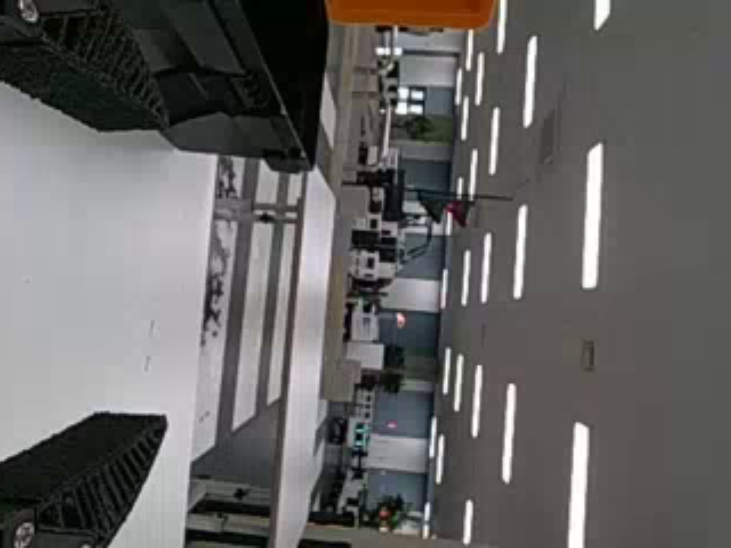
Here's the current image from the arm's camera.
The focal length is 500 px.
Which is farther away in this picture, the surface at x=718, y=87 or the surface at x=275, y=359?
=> The surface at x=275, y=359.
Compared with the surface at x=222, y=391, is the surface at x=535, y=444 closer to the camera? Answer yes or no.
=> No.
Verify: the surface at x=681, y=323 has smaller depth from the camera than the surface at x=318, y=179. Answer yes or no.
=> No.
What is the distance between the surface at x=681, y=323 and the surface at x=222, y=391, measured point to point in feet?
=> Around 9.2 feet.
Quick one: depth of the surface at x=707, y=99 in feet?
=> Around 9.7 feet.
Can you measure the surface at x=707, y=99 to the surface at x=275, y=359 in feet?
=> Around 11.8 feet.
